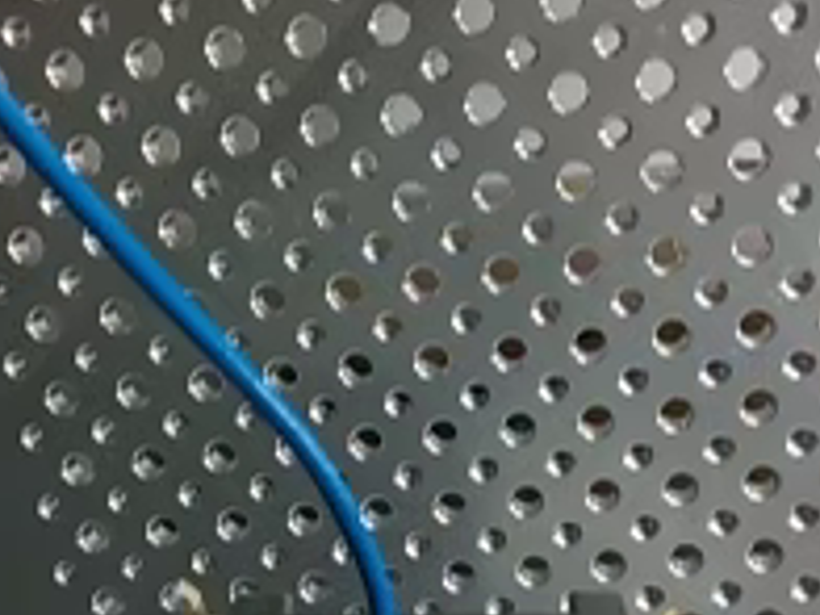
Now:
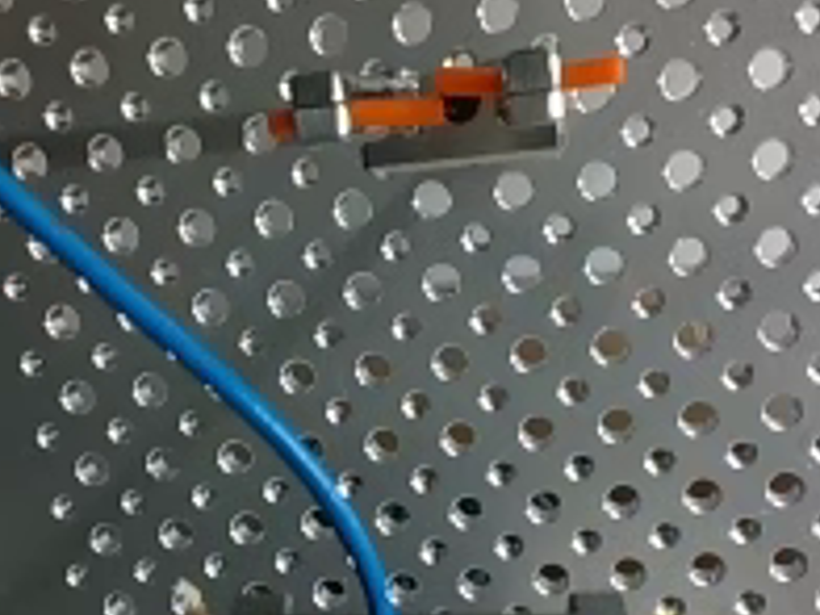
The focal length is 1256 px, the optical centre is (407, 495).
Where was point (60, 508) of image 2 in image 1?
[13, 366]
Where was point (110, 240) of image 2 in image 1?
[55, 77]
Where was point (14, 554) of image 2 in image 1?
out of view
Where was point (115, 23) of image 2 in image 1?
out of view
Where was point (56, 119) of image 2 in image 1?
out of view
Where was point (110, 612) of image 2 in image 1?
[69, 475]
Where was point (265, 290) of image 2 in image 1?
[218, 128]
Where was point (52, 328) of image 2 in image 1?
out of view
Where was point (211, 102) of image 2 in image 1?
out of view
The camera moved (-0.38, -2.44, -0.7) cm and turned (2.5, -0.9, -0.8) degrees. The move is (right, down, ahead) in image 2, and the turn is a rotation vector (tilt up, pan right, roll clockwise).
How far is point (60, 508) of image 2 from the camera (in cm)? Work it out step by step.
In image 1: (13, 366)
Lens distortion: small
Without the rotation = (13, 366) rotated by (-2.5, 0.9, 0.8) degrees = (37, 416)
Disparity in y = 416 - 508 = -92 px
Pixels from centre = 416 - 495 = -79 px
Depth = (focal length × move down - pixels from centre × move ahead) / disparity = (1256 × (-2.44) - (-79) × (-0.7)) / (-92) = (-3064.64 - 55.3) / (-92) = -3119.94 / (-92) = 33.9 cm
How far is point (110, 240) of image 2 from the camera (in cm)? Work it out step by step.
In image 1: (55, 77)
Lens distortion: small
Without the rotation = (55, 77) rotated by (-2.5, 0.9, 0.8) degrees = (86, 134)
Disparity in y = 134 - 240 = -106 px
Pixels from centre = 134 - 495 = -361 px
Depth = (focal length × move down - pixels from centre × move ahead) / disparity = (1256 × (-2.44) - (-361) × (-0.7)) / (-106) = (-3064.64 - 252.7) / (-106) = -3317.34 / (-106) = 31.3 cm
